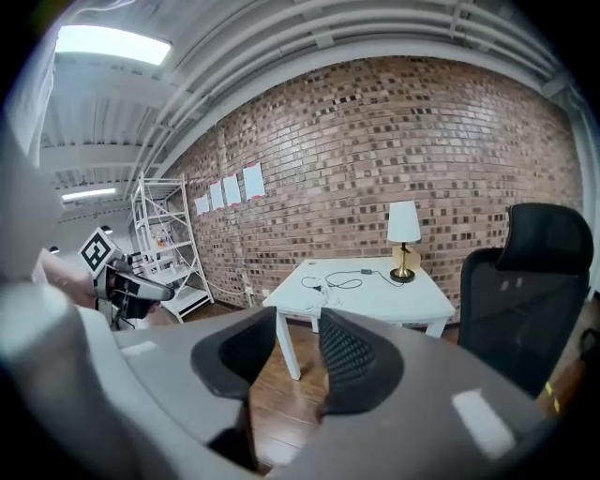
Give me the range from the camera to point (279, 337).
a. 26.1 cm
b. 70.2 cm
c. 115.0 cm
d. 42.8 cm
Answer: b
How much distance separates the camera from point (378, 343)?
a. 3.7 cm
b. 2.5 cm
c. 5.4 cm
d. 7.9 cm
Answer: c
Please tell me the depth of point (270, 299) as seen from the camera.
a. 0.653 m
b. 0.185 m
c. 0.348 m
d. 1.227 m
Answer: a
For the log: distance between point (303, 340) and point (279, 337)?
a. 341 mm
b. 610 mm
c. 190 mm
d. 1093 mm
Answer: b
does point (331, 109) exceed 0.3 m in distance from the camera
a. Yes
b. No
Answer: a
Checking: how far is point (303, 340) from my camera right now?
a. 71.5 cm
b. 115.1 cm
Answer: b
